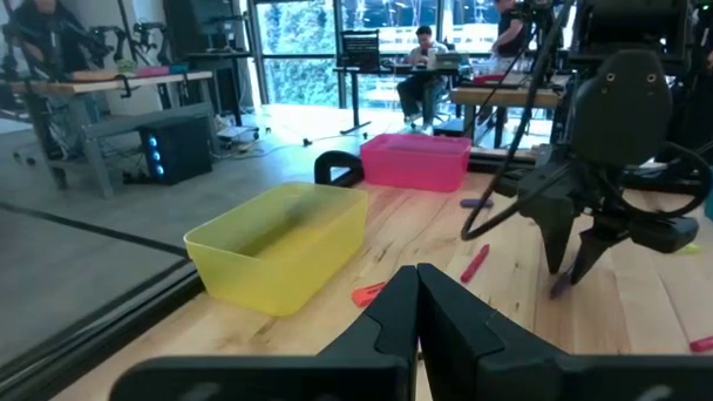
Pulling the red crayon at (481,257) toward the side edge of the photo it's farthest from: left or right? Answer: left
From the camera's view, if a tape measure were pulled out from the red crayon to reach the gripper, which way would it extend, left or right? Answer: left
